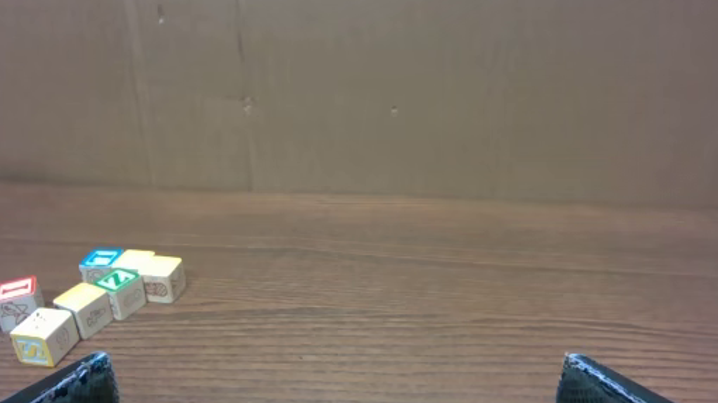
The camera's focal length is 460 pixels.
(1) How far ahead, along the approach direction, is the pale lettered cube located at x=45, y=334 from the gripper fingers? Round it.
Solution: approx. 19 cm
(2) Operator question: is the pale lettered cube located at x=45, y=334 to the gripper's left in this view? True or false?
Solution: true
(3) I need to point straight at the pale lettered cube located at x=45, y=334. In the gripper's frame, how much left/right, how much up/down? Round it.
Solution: 21 cm to the left; 15 cm down
